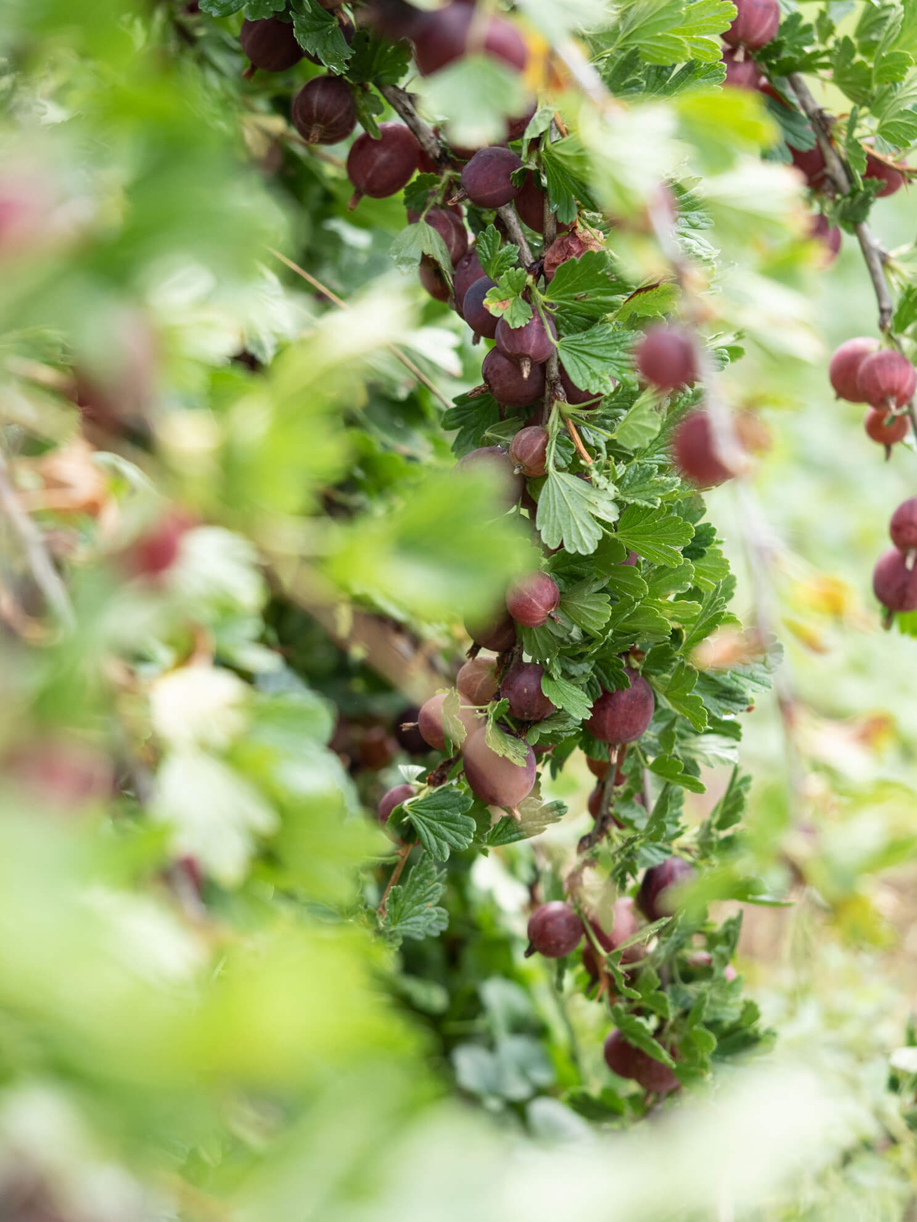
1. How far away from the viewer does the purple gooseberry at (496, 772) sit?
about 0.438 m
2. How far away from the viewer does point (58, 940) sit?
about 0.251 m
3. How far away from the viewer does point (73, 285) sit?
about 0.273 m
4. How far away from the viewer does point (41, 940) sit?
about 0.251 m
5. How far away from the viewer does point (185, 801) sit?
about 0.285 m
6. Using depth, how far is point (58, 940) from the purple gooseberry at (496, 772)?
about 0.201 m
